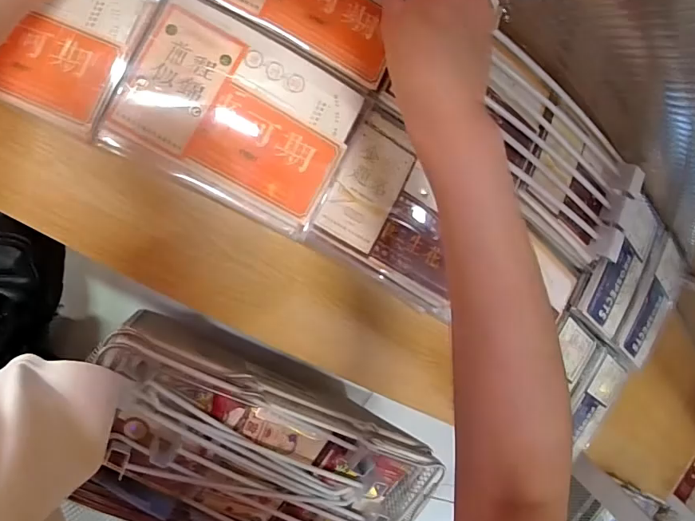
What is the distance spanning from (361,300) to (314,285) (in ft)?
0.161

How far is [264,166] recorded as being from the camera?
30.1cm

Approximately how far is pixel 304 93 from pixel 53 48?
6.24 inches

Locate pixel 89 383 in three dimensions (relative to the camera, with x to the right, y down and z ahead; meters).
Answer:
(-0.179, 0.093, 0.311)

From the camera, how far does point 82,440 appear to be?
10.99 inches

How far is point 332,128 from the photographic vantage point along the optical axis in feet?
1.024

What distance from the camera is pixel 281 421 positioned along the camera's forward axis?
1.453ft

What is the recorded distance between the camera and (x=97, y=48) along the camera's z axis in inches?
9.53

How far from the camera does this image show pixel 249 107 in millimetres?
287

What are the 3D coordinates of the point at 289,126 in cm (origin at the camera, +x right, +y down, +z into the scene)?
(-3.4, -8.3, 30.0)

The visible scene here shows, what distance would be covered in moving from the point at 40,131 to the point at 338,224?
23.8 centimetres

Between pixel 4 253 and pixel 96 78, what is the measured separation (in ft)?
0.790

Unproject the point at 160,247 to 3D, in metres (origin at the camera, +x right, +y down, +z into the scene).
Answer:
(-0.153, -0.010, 0.382)

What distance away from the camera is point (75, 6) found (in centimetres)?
23.0

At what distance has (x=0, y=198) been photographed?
31.5 cm

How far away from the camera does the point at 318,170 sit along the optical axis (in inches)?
12.49
